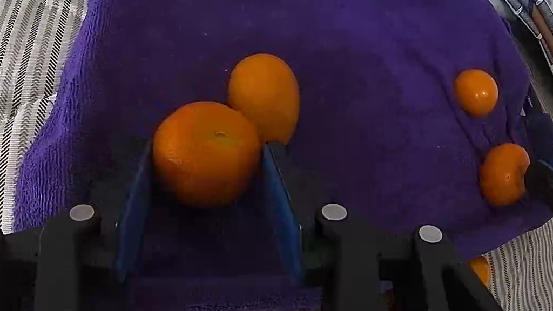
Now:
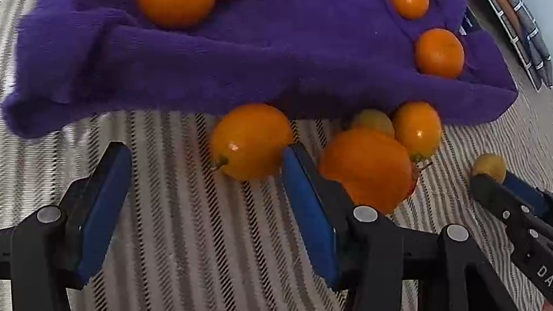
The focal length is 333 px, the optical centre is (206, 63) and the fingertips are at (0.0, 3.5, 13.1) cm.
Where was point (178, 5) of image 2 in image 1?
[214, 189]
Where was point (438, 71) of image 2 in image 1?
[500, 196]
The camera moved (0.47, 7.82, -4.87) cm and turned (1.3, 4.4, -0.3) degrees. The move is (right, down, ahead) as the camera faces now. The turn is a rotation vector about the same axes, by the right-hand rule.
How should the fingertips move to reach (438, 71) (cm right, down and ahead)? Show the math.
Same point in image 1: (500, 196)
Lens distortion: too large to triangulate
Depth by eye: about 19.1 cm
Right of the camera: about 16.1 cm
Down from the camera: about 0.5 cm
Offset = (right, down, depth) - fingertips = (16.1, 0.5, 19.1) - (0.0, 3.5, 13.1) = (16.1, -3.0, 6.0) cm
Is that point where the fingertips would close? no
